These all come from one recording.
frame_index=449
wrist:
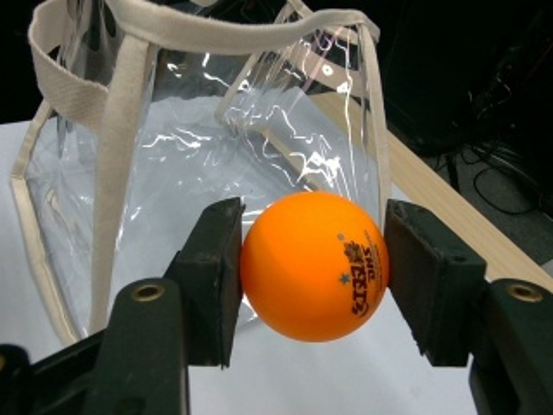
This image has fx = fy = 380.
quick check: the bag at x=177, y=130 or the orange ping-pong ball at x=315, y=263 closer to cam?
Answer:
orange ping-pong ball
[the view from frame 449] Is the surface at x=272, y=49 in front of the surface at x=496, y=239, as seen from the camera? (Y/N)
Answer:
Y.
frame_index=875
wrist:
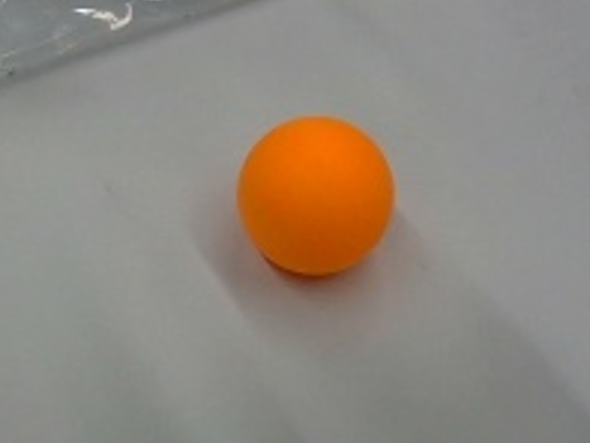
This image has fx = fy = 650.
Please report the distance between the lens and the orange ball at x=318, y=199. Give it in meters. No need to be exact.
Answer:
0.15
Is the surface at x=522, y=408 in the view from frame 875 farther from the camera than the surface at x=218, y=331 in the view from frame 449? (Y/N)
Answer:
Y.
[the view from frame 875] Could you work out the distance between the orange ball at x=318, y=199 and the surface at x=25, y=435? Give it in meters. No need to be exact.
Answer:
0.09
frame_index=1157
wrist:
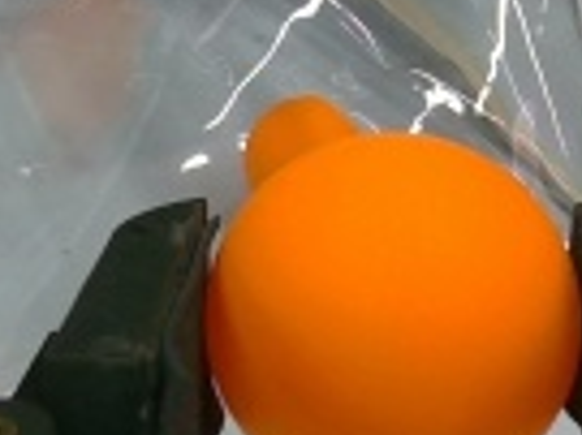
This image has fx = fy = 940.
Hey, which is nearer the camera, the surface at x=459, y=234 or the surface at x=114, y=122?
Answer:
surface at x=459, y=234
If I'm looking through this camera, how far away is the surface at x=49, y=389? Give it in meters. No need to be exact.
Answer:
0.07
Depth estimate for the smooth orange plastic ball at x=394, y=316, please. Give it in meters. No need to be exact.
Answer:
0.08
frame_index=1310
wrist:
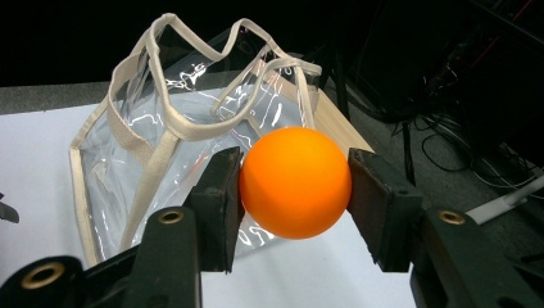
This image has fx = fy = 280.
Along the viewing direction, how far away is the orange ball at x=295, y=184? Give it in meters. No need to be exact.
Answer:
0.08
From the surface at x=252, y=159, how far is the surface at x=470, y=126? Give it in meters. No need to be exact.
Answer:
1.84
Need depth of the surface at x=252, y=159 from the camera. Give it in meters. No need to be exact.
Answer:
0.09
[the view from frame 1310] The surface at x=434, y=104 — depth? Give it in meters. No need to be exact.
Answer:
1.70
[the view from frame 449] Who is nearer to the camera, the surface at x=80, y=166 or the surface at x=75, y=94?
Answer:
surface at x=75, y=94
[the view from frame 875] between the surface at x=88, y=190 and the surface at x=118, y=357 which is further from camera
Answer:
surface at x=88, y=190
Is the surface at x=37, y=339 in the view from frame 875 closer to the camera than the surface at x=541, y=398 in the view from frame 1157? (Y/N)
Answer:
N.
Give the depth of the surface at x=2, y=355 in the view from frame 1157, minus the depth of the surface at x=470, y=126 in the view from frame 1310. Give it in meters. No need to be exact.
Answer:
-1.28
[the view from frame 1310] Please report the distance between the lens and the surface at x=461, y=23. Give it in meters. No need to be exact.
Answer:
1.20
